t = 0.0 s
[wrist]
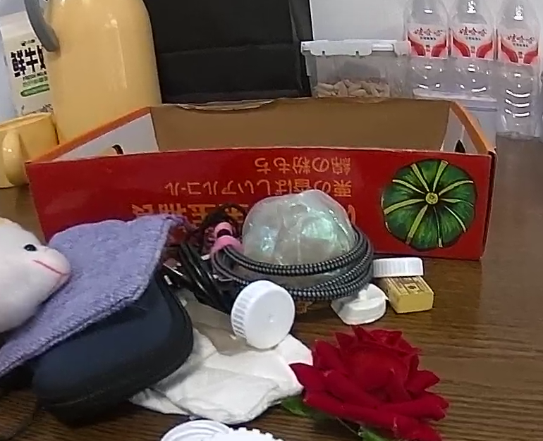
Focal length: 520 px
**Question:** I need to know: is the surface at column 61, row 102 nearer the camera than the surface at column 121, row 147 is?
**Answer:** Nope.

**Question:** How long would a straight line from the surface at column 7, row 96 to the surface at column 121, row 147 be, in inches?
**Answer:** Roughly 23 inches in a straight line.

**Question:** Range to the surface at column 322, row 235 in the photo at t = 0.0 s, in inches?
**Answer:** It's 11 inches away.

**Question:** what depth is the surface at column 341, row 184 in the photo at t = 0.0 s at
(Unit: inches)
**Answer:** Depth: 13 inches.

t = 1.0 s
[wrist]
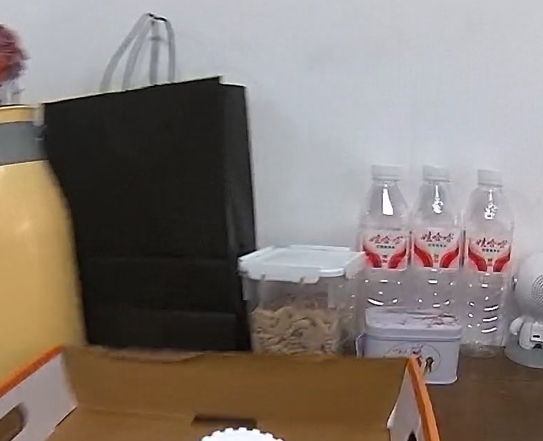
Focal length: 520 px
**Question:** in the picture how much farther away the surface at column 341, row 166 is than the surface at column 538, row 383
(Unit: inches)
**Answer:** 5 inches farther.

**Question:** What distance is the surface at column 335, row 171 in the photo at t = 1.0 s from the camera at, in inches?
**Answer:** 26 inches from the camera.

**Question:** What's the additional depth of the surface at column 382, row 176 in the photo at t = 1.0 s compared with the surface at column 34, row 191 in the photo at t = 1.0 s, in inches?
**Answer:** by 4 inches

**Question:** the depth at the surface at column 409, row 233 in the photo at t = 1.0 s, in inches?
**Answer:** It's 24 inches away.

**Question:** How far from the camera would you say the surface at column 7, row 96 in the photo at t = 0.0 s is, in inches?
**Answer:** 37 inches from the camera.

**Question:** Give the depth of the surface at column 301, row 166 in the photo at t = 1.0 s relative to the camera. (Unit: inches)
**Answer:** 26 inches.

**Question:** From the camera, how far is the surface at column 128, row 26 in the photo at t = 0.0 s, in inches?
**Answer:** About 23 inches.

